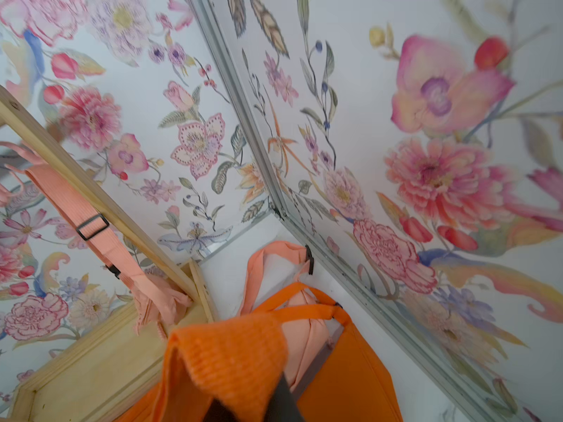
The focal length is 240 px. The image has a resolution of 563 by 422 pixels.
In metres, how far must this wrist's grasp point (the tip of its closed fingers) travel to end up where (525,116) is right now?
0.227

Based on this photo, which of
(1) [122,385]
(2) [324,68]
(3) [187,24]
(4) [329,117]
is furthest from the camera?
(1) [122,385]

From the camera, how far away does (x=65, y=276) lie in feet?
1.893

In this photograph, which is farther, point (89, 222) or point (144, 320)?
point (144, 320)

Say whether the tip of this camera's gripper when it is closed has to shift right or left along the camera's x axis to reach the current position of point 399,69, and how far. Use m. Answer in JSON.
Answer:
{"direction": "right", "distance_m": 0.122}

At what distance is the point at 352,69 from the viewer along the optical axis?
277mm

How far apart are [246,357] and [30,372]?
1.009m

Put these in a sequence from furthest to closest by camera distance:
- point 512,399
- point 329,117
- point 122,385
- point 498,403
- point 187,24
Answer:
point 122,385, point 187,24, point 498,403, point 512,399, point 329,117

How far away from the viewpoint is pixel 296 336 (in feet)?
1.519

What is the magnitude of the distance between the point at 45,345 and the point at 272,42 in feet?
3.131

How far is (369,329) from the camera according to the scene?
0.497m

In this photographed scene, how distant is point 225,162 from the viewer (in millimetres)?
675

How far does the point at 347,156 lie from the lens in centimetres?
37.6

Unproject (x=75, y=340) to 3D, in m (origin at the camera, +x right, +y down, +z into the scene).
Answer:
(-0.638, 0.376, 0.664)

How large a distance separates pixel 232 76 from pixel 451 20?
0.475 meters

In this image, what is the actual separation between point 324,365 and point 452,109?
411mm

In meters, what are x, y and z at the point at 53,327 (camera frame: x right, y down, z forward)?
(-0.662, 0.316, 0.613)

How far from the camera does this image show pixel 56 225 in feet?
1.688

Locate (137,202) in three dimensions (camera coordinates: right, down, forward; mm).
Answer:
(-394, -21, 595)

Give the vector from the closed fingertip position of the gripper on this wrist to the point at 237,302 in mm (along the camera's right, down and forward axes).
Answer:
(-108, 177, 523)

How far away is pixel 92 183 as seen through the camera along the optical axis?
37.7 cm

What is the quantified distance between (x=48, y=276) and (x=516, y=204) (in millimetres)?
890

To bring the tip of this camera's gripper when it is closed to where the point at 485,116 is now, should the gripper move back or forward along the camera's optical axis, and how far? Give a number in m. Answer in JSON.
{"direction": "forward", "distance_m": 0.106}

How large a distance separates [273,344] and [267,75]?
0.458 metres

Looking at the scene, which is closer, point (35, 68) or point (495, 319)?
point (495, 319)

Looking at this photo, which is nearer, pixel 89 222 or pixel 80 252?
pixel 89 222

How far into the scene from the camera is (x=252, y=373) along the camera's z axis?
0.224 ft
